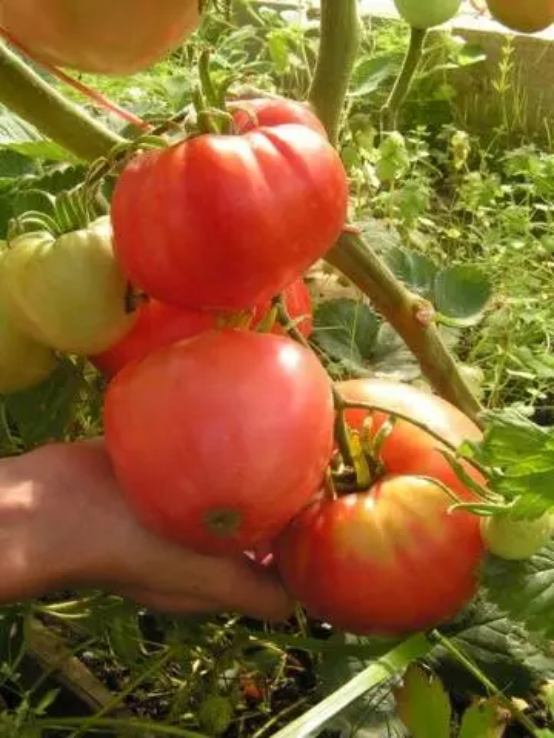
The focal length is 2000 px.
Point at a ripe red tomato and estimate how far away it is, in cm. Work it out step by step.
Pixel: (228, 217)
Edge pixels: (117, 251), (345, 180)
Apparent size = √((345 - 117)² + (251 - 180)²) = 239 px
Real size ≈ 9.3 cm
Depth = focal length · real size / apparent size = 2000 · 9.3 / 239 = 77.8 cm
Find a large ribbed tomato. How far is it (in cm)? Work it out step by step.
Pixel: (390, 528)
Edge pixels: (359, 632), (433, 395)
Apparent size = √((433 - 359)² + (632 - 395)²) = 248 px
Real size ≈ 10.5 cm
Depth = focal length · real size / apparent size = 2000 · 10.5 / 248 = 84.7 cm
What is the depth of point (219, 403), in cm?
79.6
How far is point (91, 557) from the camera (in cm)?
87.2
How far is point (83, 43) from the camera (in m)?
0.79
